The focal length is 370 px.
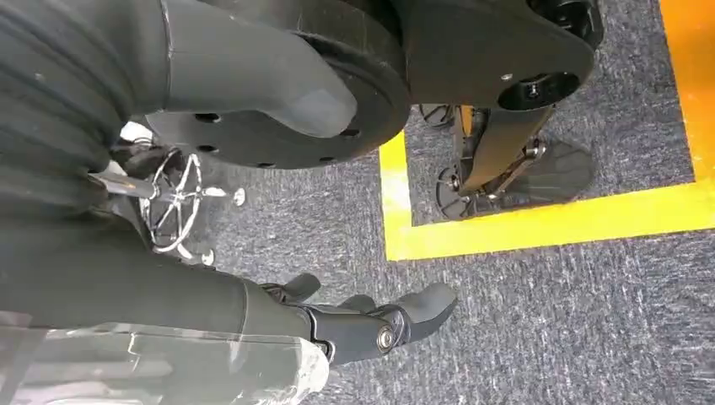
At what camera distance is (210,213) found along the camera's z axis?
1024 mm

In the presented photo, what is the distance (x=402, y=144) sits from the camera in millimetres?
710

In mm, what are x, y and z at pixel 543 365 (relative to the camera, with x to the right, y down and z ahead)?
(266, 231, 520)

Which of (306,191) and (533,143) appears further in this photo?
(306,191)

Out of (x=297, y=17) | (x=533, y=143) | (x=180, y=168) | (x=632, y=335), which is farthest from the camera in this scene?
(x=180, y=168)

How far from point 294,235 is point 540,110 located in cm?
64.5

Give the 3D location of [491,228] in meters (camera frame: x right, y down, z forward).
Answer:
(0.217, 0.037, 0.590)

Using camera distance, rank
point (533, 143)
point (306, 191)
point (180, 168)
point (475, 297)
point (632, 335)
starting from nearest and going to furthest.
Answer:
point (533, 143) < point (632, 335) < point (475, 297) < point (306, 191) < point (180, 168)

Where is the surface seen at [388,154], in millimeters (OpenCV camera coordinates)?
(60, -100, 725)

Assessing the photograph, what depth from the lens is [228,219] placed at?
3.209 feet

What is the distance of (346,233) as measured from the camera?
0.752m

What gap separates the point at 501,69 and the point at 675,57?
462 mm

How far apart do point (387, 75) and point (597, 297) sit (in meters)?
0.511

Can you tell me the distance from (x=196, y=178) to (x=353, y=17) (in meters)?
1.070

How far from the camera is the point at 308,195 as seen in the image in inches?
32.55

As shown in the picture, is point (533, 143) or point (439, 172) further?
point (439, 172)

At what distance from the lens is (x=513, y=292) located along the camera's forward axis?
21.95 inches

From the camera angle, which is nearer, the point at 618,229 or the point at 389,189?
the point at 618,229

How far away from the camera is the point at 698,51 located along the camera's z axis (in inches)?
18.61

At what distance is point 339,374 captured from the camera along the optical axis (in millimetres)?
715

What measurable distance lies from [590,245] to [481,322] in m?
0.197

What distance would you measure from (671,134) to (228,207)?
3.018ft

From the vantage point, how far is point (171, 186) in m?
1.100
